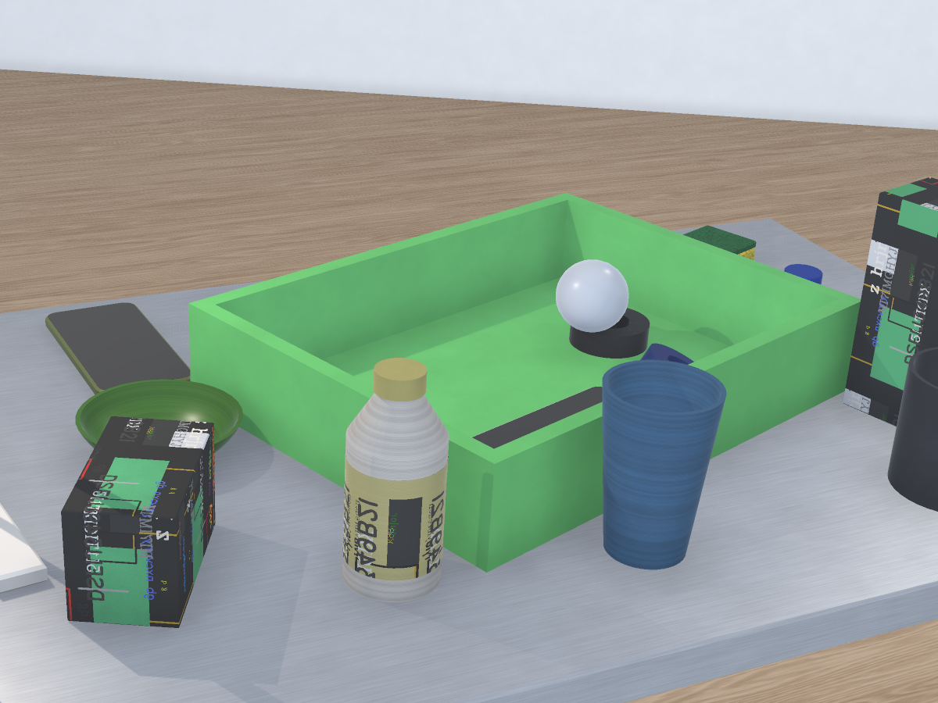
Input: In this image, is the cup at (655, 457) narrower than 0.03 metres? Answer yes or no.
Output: No
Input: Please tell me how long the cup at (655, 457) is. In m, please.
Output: 0.127
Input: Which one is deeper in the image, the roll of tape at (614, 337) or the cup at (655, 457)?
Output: roll of tape
